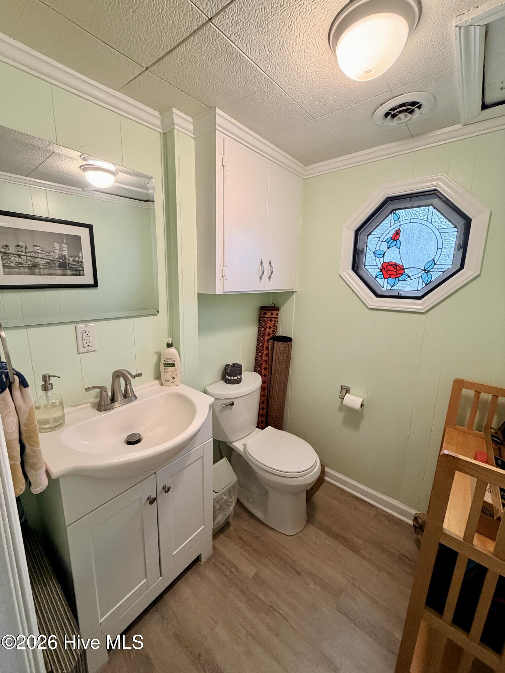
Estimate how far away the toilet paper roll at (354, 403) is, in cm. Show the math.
Endpoints: (343, 398), (363, 405)
Actual size ≈ 13.1 cm
Apparent size = sqrt((363 - 343)^2 + (405 - 398)^2) = 21 px
Focal length ≈ 270 px
Depth = focal length * actual size / apparent size = 270 * 13.1 / 21 = 168.4 cm
